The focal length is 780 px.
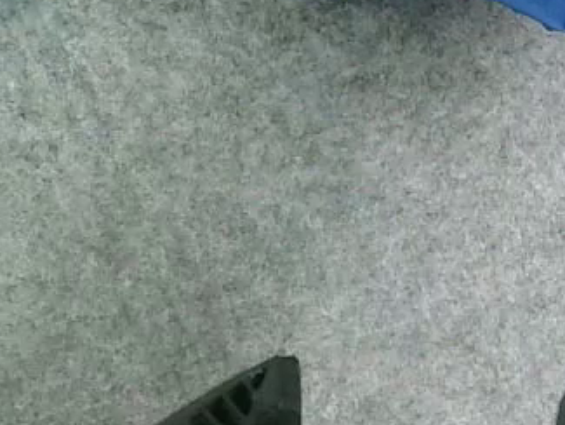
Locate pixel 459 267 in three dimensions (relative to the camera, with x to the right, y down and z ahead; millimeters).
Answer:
(61, 19, 264)

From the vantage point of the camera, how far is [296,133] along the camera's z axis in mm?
255

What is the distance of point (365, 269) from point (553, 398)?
0.274 ft

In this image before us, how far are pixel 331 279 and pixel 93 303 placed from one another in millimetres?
75

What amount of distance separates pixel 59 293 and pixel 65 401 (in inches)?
1.30

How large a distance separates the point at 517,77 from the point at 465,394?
0.111 meters

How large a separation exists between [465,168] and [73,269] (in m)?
0.131

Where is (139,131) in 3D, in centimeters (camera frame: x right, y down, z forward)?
(-4.3, -2.5, 24.7)

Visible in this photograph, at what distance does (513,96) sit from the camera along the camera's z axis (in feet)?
0.876

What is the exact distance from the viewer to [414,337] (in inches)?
10.24

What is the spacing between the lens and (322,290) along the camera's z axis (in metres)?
0.255

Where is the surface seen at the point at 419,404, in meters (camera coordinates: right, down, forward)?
(0.046, 0.065, 0.259)

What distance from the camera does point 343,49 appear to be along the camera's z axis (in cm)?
25.7

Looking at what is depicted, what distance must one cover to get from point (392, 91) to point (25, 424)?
0.155 m

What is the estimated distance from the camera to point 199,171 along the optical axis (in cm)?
25.0

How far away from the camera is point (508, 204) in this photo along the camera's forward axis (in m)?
0.267

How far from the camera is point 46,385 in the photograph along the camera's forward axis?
243 millimetres

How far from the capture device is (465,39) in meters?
0.264
